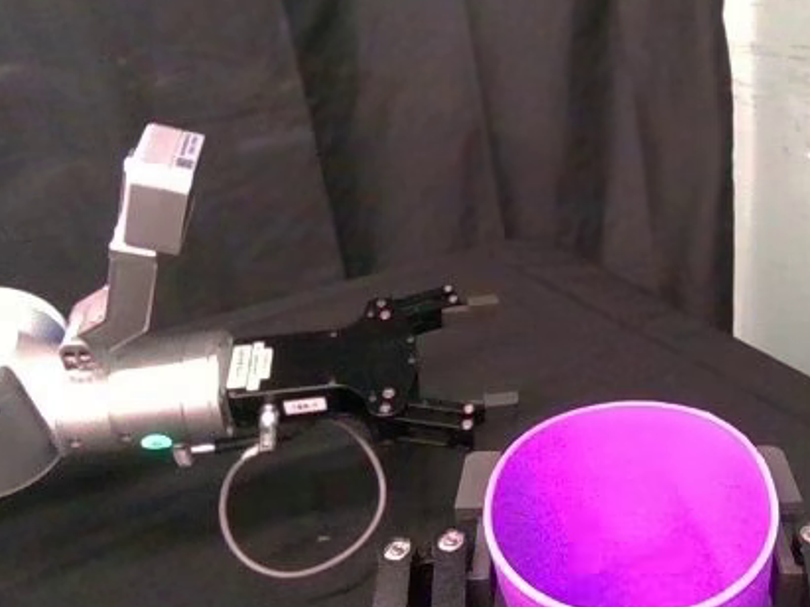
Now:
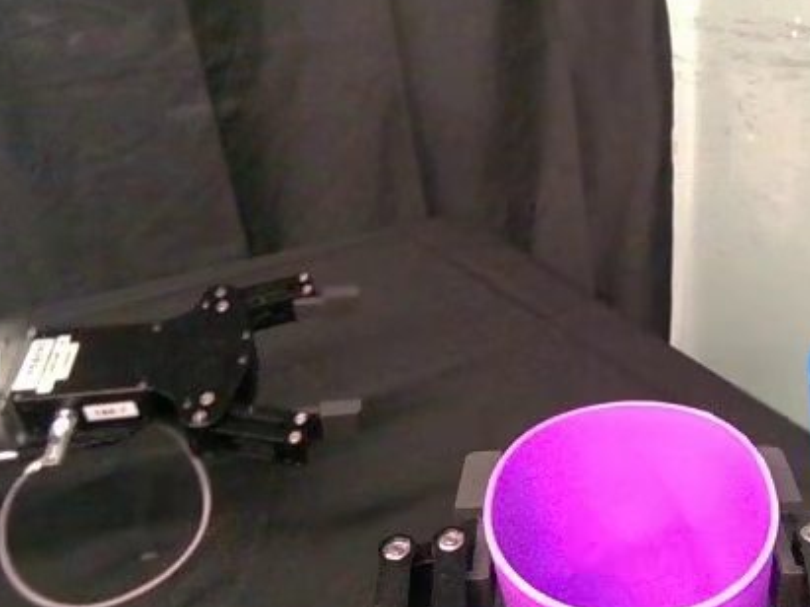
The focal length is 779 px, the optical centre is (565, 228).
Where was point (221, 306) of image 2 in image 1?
[384, 315]
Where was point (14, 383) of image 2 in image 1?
[227, 382]
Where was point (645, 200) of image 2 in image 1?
[708, 216]
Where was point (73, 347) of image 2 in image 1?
[268, 352]
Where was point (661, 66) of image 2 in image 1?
[721, 89]
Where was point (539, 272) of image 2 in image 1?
[621, 286]
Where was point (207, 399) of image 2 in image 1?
[389, 393]
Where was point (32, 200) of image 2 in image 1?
hidden
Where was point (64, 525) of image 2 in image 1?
[240, 514]
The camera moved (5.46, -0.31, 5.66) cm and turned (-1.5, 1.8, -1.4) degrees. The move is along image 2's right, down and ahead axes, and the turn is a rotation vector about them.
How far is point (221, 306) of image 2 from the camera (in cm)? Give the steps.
In image 1: (384, 315)
Lens distortion: small
With the camera's turn undone = (384, 315) rotated by (1.5, -1.8, 1.4) degrees = (357, 290)
Parallax in x = 357 - 221 = 136 px
Pixels from centre = 357 - 565 = -208 px
Depth = (focal length * move right - pixels from centre * move ahead) / parallax = (779 * 5.46 - (-208) * 5.66) / 136 = (4253.34 - (-1177.28)) / 136 = 5430.62 / 136 = 39.9 cm
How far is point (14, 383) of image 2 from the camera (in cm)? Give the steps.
In image 1: (227, 382)
Lens distortion: small
With the camera's turn undone = (227, 382) rotated by (1.5, -1.8, 1.4) degrees = (196, 354)
Parallax in x = 196 - 14 = 182 px
Pixels from centre = 196 - 565 = -369 px
Depth = (focal length * move right - pixels from centre * move ahead) / parallax = (779 * 5.46 - (-369) * 5.66) / 182 = (4253.34 - (-2088.54)) / 182 = 6341.88 / 182 = 34.8 cm
